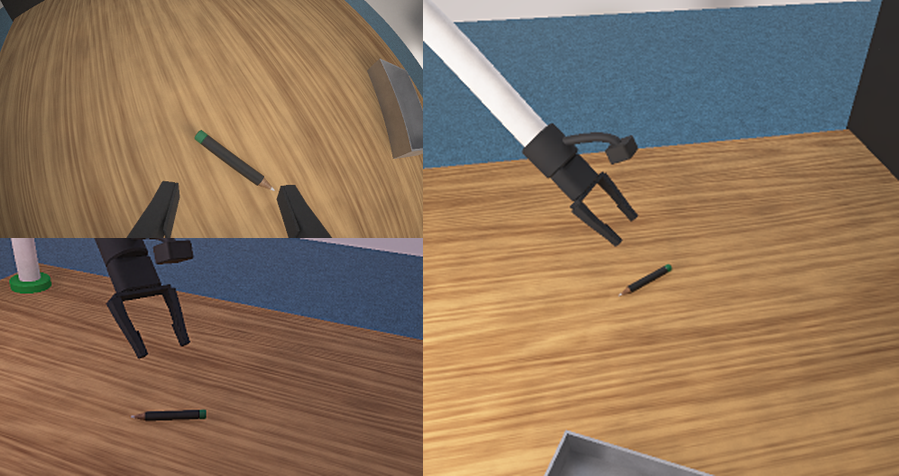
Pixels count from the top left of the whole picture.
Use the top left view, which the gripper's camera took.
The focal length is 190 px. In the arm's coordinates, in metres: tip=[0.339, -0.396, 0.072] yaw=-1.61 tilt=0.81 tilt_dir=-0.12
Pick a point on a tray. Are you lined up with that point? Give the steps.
Tray: at (395, 113)
Where the gripper would land if lowered straight down: (215, 195)
Offset right in the picture ≈ 0.313 m
Offset up in the picture ≈ 0.113 m
Picture right, in the arm's axes = (cos(yaw), sin(yaw)) = (cos(-1.61), sin(-1.61)) = (-0.039, -0.999)
Picture up, in the arm's axes = (-sin(yaw), cos(yaw)) = (0.999, -0.039)
Move = offset right × picture right + offset up × picture up = 0.313 × (-0.039, -0.999) + 0.113 × (0.999, -0.039) = (0.101, -0.317) m
New position = tip + move = (0.339, -0.396) + (0.101, -0.317) = (0.440, -0.713) m
Distance to move = √(0.101² + (-0.317)²) = 0.333 m
Lined up (within 0.02 m)? 0.333 ≥ 0.02, so no
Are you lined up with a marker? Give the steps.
Marker: at (232, 159)
Where the gripper would land if lowered straight down: (215, 195)
Offset right in the picture ≈ 0.015 m
Offset up in the picture ≈ 0.038 m
Picture right, in the arm's axes = (cos(yaw), sin(yaw)) = (cos(-1.61), sin(-1.61)) = (-0.039, -0.999)
Picture up, in the arm's axes = (-sin(yaw), cos(yaw)) = (0.999, -0.039)
Move = offset right × picture right + offset up × picture up = 0.015 × (-0.039, -0.999) + 0.038 × (0.999, -0.039) = (0.037, -0.016) m
New position = tip + move = (0.339, -0.396) + (0.037, -0.016) = (0.376, -0.412) m
Distance to move = √(0.037² + (-0.016)²) = 0.040 m
Lined up (within 0.02 m)? 0.040 ≥ 0.02, so no
